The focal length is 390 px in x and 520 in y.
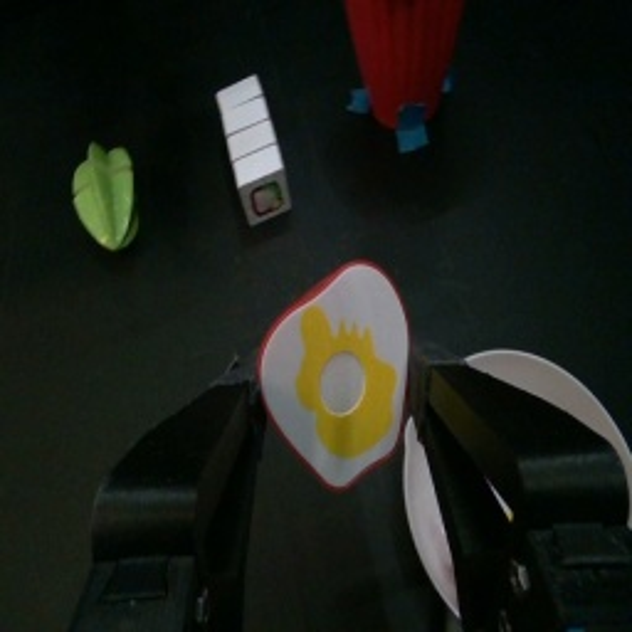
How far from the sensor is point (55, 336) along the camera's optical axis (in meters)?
0.31

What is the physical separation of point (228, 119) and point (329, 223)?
0.356ft

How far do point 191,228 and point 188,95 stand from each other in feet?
0.45

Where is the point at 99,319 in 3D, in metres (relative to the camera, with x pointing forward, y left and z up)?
(0.314, 0.178, -0.003)

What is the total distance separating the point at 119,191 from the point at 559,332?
0.35 meters

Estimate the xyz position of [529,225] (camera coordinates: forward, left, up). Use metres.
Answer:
(0.299, -0.164, 0.051)

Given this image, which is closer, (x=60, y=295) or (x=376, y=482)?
(x=376, y=482)

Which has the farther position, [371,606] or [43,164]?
[43,164]

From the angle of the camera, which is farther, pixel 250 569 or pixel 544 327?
pixel 544 327

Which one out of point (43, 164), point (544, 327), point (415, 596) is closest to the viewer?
point (415, 596)

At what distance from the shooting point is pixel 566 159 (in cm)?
31.7

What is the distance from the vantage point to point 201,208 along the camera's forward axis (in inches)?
13.60

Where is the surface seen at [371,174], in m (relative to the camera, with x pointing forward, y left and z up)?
(0.336, -0.046, 0.091)

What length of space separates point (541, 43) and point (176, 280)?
38.0 cm

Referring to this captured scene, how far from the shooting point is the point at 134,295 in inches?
12.59

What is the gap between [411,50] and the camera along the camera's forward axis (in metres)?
0.29

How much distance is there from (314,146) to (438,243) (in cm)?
13.3

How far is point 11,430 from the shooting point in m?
0.28

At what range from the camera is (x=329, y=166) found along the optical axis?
34.5cm

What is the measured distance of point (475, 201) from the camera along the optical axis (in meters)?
0.31

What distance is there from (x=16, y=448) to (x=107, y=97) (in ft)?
0.95

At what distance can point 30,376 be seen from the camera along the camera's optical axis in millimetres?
301

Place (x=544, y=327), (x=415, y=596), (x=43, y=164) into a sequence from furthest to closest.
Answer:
1. (x=43, y=164)
2. (x=544, y=327)
3. (x=415, y=596)
